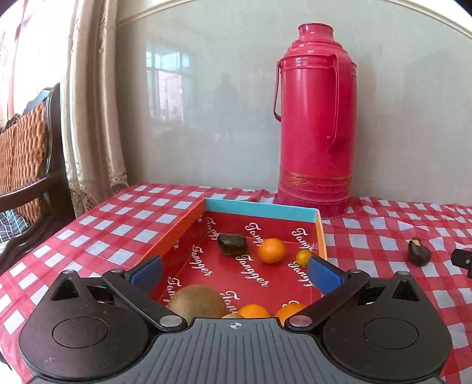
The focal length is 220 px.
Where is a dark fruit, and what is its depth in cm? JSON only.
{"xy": [233, 244], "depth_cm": 26.8}
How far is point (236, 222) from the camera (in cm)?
31.7
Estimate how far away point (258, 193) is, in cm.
46.7
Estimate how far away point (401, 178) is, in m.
0.426
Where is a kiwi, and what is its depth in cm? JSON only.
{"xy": [191, 302], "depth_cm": 16.2}
